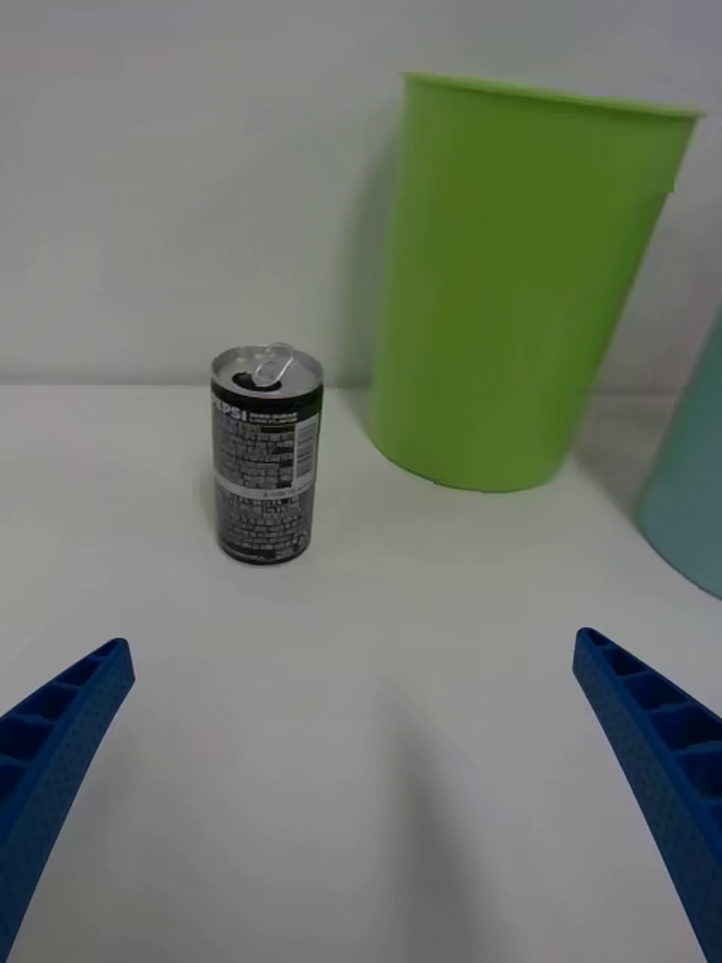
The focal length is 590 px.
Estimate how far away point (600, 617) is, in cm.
30.8
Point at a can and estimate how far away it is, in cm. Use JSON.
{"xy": [266, 416], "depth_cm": 26.0}
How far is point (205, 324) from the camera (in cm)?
45.3
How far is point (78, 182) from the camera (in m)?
0.39
